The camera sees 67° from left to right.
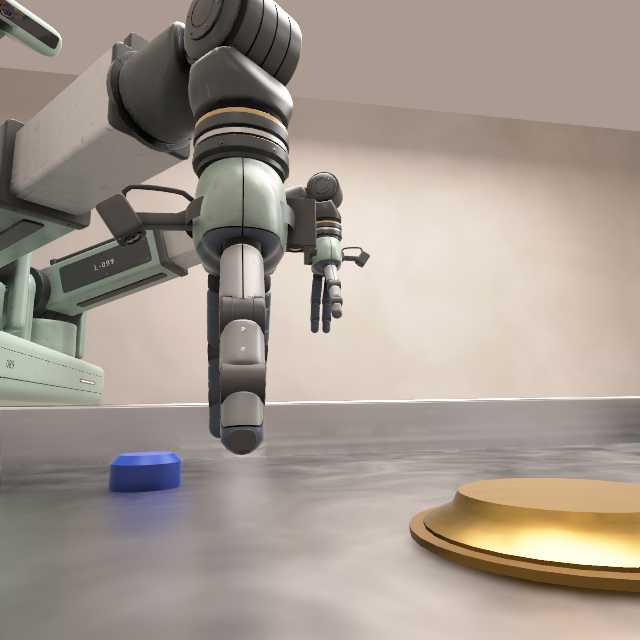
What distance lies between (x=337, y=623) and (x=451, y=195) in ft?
6.924

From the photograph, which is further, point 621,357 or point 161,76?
point 621,357

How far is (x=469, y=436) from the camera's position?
18.03 inches

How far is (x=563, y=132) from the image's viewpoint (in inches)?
86.80

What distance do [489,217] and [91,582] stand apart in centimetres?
214.8

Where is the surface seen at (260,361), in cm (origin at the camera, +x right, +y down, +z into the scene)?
(-2.6, 1.8, 21.0)

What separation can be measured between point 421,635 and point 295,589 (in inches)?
1.16

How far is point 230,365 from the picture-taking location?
0.674 feet

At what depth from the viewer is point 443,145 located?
2074 mm

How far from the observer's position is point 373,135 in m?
2.021

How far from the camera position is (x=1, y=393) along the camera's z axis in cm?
61.4

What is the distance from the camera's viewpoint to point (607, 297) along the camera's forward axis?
2080mm

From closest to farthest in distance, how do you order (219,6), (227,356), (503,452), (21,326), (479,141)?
(227,356)
(219,6)
(503,452)
(21,326)
(479,141)

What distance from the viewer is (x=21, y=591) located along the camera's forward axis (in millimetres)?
98

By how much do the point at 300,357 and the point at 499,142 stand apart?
130.9 cm

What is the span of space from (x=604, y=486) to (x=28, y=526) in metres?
0.178

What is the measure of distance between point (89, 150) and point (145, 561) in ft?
1.179

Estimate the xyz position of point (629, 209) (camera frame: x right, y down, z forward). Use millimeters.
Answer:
(1403, -501, 2190)

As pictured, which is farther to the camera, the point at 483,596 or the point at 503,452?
the point at 503,452

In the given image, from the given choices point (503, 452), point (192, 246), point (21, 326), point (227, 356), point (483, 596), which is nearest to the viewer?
point (483, 596)

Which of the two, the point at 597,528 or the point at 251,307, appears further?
the point at 251,307

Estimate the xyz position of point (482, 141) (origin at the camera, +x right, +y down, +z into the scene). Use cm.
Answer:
(71.1, -78.1, 211.5)

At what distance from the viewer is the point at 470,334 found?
1.929m
